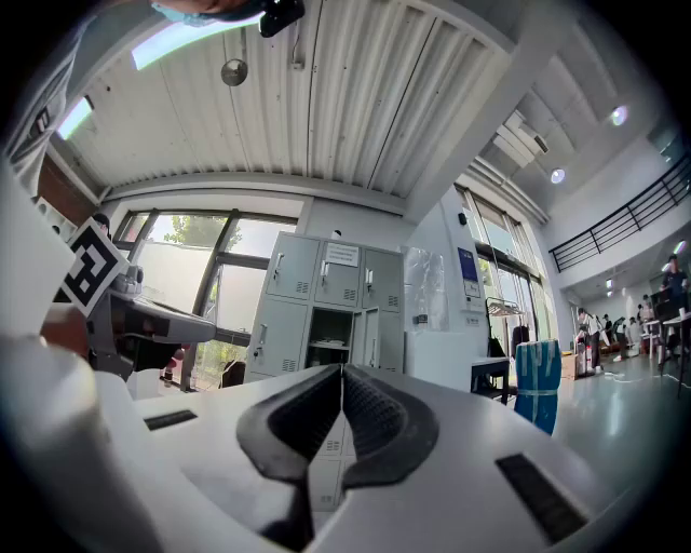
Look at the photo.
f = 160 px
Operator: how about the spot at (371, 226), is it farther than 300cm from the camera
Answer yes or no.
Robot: No
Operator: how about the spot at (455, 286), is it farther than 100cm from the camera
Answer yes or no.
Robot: Yes
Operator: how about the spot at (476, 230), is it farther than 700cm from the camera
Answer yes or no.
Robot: No
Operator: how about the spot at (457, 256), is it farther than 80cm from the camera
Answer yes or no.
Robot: Yes
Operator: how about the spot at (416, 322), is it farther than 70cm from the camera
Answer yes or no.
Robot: Yes
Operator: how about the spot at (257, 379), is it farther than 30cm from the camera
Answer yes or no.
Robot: Yes
